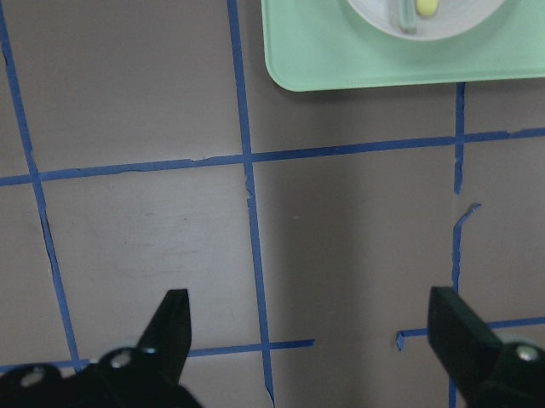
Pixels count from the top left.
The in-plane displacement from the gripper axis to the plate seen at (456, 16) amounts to 16.7 centimetres to the right and 17.7 centimetres up.
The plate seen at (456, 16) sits 38.8 centimetres from the gripper's fingertips.
